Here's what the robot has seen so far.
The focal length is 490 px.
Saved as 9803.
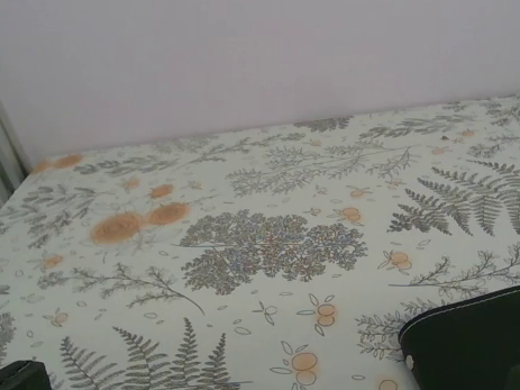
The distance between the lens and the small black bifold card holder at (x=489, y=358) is 20.4 cm.
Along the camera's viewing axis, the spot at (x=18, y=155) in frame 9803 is 51.2 cm out.
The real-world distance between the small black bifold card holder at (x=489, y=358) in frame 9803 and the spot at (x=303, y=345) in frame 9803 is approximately 9.0 cm.
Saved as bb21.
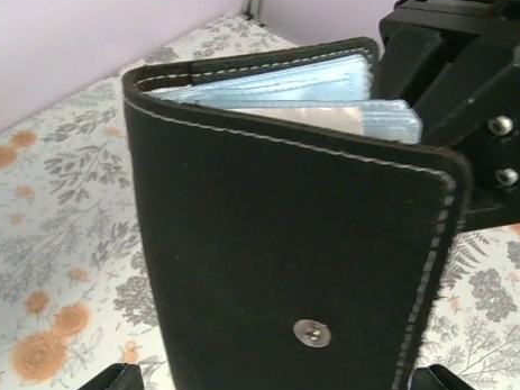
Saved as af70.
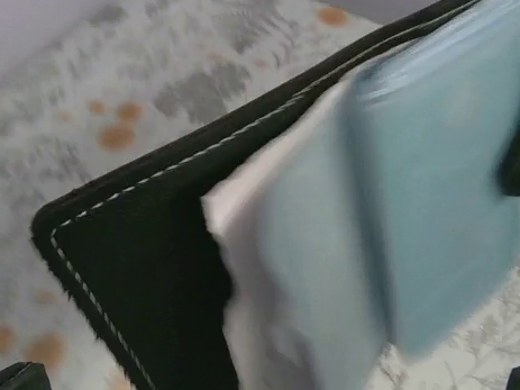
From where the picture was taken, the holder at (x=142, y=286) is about 10.3 cm away.
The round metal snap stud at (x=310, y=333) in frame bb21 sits 11.3 cm from the camera.
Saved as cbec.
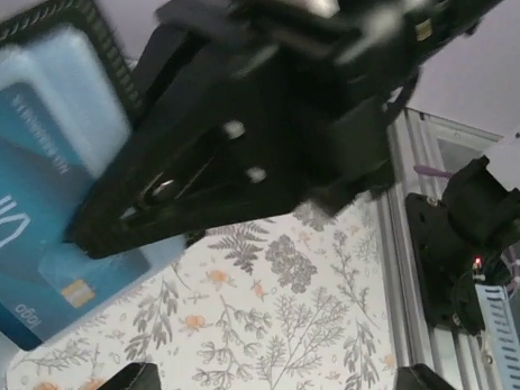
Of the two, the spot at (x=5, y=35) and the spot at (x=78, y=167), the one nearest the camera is the spot at (x=5, y=35).
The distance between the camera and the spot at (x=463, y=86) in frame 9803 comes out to 47.7 cm.
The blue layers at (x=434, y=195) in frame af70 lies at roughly 12.7 cm from the camera.
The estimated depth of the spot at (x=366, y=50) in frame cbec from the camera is 13.5 cm.
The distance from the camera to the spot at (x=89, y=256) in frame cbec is 16.4 cm.
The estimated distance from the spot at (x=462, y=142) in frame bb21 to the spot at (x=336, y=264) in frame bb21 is 8.3 cm.
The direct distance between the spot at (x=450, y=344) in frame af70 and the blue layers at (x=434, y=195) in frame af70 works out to 33.8 cm.
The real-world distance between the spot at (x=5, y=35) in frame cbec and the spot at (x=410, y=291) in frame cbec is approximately 50.9 cm.
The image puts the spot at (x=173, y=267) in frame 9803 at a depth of 32.4 cm.
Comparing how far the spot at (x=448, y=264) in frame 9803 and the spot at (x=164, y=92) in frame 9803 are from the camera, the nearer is the spot at (x=448, y=264) in frame 9803.
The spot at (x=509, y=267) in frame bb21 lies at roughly 58.0 cm from the camera.
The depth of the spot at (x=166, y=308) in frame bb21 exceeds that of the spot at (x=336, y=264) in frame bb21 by 3.2 cm.
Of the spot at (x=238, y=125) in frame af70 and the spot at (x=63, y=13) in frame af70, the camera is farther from the spot at (x=63, y=13) in frame af70.
